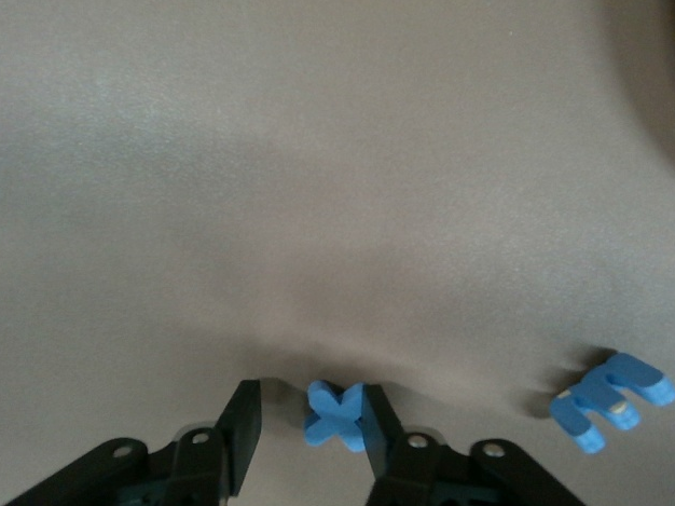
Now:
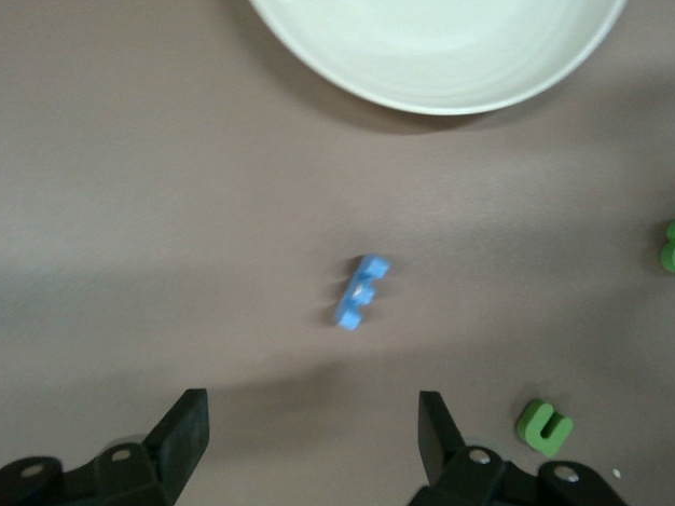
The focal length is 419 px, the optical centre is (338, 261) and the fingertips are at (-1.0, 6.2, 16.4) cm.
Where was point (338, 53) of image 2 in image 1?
out of view
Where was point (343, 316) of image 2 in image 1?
[584, 432]
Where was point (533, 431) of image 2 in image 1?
out of view
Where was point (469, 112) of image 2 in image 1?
out of view
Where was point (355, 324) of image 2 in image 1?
[596, 449]
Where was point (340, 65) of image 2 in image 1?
out of view
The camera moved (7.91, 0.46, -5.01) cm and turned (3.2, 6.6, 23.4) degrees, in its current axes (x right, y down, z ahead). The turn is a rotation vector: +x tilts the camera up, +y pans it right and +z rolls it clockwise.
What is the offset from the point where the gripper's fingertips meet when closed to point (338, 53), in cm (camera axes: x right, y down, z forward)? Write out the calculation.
Match in image 1: out of view, so can't triangulate
Depth by eye ≈ 19.7 cm
Right of the camera = (x - centre x) · depth / focal length = (338 - 338) · 19.7 / 419 = 0.0 cm
Down from the camera = (y - centre y) · depth / focal length = (53 - 261) · 19.7 / 419 = -9.8 cm
Offset = (right, down, depth) - fingertips = (0.0, -9.8, 19.7) - (-1.0, 6.2, 16.4) = (1.0, -16.0, 3.3) cm
Is that point where the fingertips would close? no
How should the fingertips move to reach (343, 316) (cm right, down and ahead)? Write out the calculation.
Match in image 1: (584, 432)
Lens distortion: small
Without the rotation = (584, 432) rotated by (-3.2, -6.6, -23.4) degrees = (576, 349)
Parallax in x = 576 - 343 = 233 px
Pixels from centre = 576 - 338 = 238 px
Depth = (focal length · move right - pixels from centre · move ahead) / parallax = (419 · 7.91 - 238 · (-5.01)) / 233 = (3314.29 - (-1192.38)) / 233 = 4506.67 / 233 = 19.3 cm
Right of the camera = (x - centre x) · depth / focal length = (343 - 338) · 19.3 / 419 = 0.2 cm
Down from the camera = (y - centre y) · depth / focal length = (316 - 261) · 19.3 / 419 = 2.5 cm
Offset = (right, down, depth) - fingertips = (0.2, 2.5, 19.3) - (-1.0, 6.2, 16.4) = (1.2, -3.7, 2.9) cm
Is that point where the fingertips would close? no
